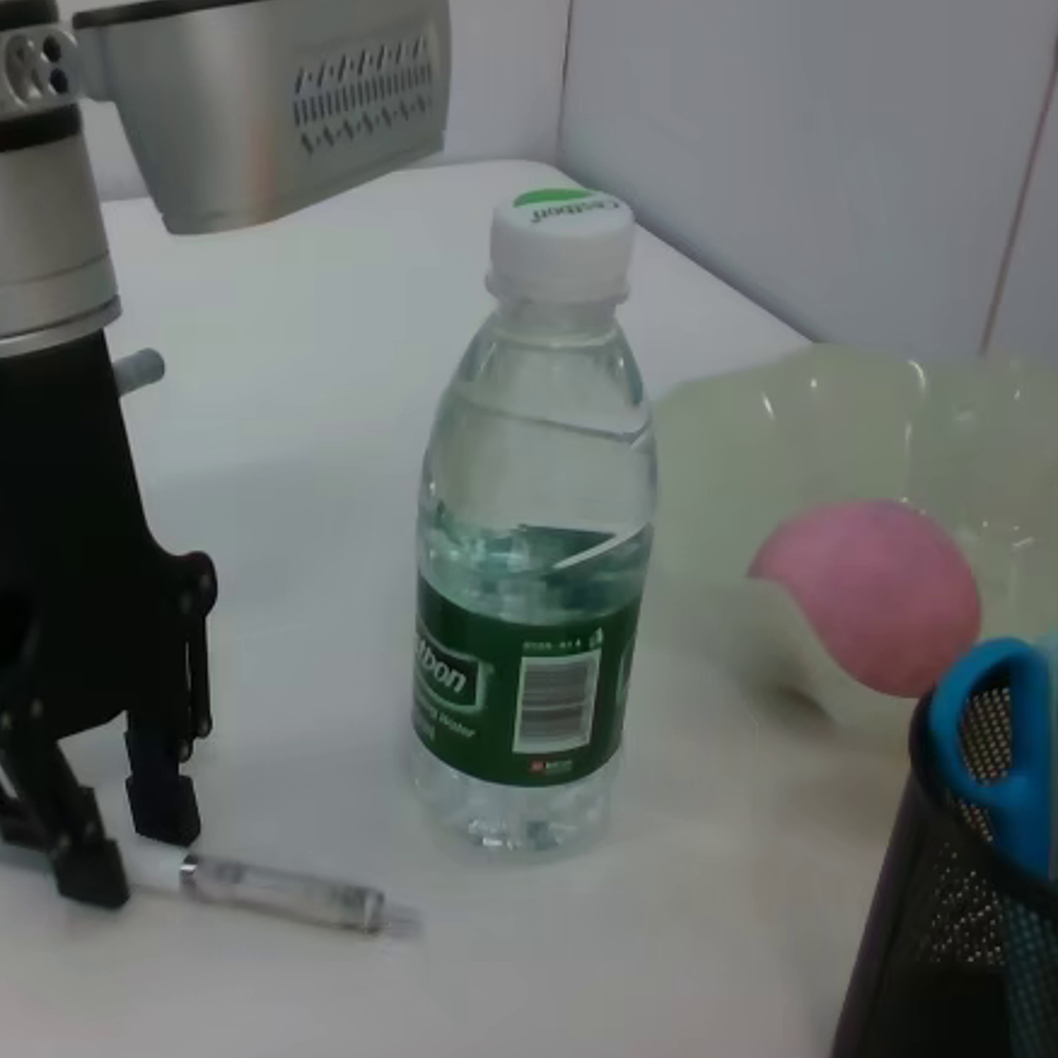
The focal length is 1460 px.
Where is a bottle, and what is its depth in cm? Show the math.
Location: (542, 462)
Edges: (421, 508), (650, 531)
Span in pixels = √((650 - 421)² + (531 - 508)²) = 230 px
Actual span ≈ 5.6 cm
Depth = focal length × actual span / span in pixels = 1460 × 5.6 / 230 = 35.5 cm
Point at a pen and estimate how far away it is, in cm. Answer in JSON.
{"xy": [317, 899], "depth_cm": 38.4}
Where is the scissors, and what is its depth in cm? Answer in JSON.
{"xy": [1035, 803], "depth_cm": 30.1}
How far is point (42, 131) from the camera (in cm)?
31.0
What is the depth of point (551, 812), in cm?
39.7
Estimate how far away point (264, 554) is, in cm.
54.0
